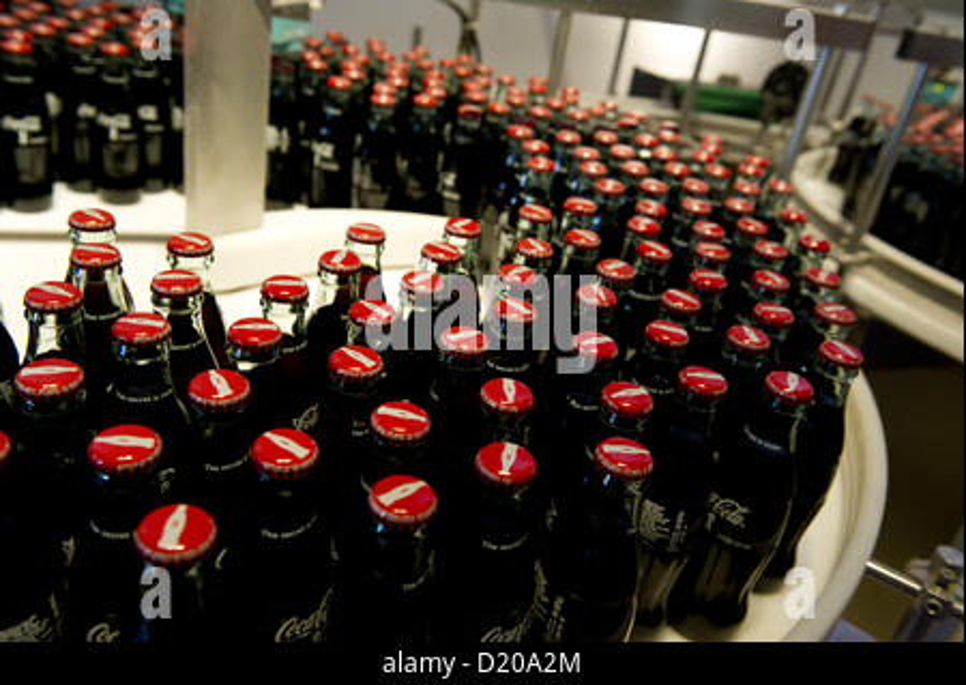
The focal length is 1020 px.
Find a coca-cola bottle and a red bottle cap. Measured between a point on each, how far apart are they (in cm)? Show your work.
Coca-cola bottle: pixel (677, 486), depth ≈ 57.1 cm
Red bottle cap: pixel (174, 535), depth ≈ 41.5 cm
Difference in the image plane ≈ 23.4 cm
Depth difference = 57.1 - 41.5 = 15.6 cm
Straight-line distance = √(difference in the image plane² + depth difference²) = √(23.4² + 15.6²) = 28.1 cm
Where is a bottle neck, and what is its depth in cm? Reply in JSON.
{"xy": [54, 336], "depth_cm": 54.0}
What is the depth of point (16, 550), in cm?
45.1
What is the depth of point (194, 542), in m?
0.41
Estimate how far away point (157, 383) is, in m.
0.52
